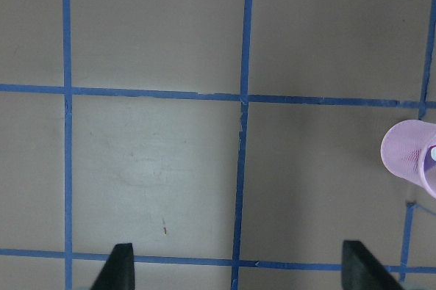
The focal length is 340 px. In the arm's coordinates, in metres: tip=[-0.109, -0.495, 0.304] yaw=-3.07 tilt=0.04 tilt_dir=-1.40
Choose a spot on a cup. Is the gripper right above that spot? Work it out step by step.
Cup: at (406, 154)
Going straight down, the gripper lands at: (221, 150)
Gap right in the picture ≈ 0.219 m
Gap up in the picture ≈ 0.001 m
Picture right, in the arm's axes = (cos(yaw), sin(yaw)) = (cos(-3.07), sin(-3.07)) = (-0.997, -0.072)
Picture up, in the arm's axes = (-sin(yaw), cos(yaw)) = (0.072, -0.997)
Move = gap right · picture right + gap up · picture up = 0.219 · (-0.997, -0.072) + 0.001 · (0.072, -0.997) = (-0.218, -0.017) m
New position = tip + move = (-0.109, -0.495) + (-0.218, -0.017) = (-0.327, -0.512) m
Distance to move = √((-0.218)² + (-0.017)²) = 0.219 m
Lined up (within 0.02 m)? 0.219 ≥ 0.02, so no
